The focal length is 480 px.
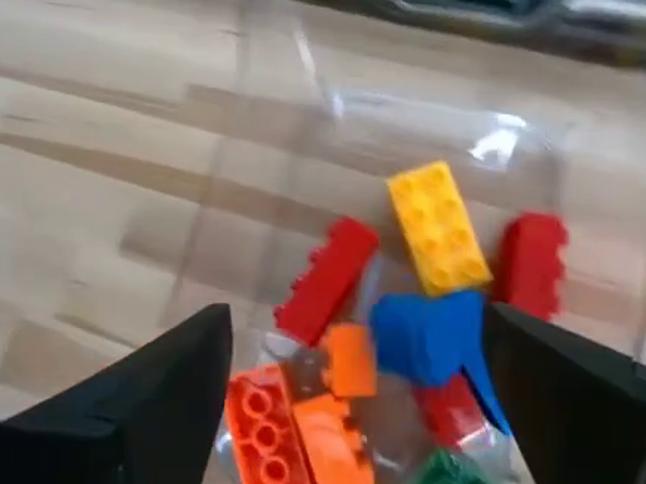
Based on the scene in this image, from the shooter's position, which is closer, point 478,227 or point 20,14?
point 478,227

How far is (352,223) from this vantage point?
0.797ft

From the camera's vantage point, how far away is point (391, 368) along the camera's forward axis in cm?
22.7

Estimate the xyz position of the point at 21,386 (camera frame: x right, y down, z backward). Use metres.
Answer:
(-0.176, 0.084, -0.276)

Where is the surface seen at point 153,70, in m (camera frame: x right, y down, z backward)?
(-0.109, -0.111, -0.307)

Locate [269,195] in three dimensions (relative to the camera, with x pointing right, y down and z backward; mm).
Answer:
(-32, -28, -284)

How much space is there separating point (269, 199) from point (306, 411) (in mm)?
122

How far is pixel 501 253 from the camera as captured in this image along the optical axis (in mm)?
258

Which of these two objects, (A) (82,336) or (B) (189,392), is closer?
(B) (189,392)

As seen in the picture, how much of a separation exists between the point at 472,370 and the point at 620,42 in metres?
0.20

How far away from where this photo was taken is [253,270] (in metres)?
0.28

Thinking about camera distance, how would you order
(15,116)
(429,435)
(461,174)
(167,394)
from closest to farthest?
(167,394) < (429,435) < (461,174) < (15,116)

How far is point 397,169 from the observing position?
0.28 metres

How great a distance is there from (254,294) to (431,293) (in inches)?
3.87

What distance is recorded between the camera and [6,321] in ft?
0.93

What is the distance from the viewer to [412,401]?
0.26m

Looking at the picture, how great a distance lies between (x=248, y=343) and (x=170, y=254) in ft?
0.23

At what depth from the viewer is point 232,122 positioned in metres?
0.29

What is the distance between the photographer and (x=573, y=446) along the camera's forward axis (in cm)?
7.5

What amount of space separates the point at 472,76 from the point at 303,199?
0.409ft

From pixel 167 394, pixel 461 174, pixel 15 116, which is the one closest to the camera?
pixel 167 394

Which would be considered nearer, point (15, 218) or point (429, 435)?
point (429, 435)

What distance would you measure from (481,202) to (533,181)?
31mm
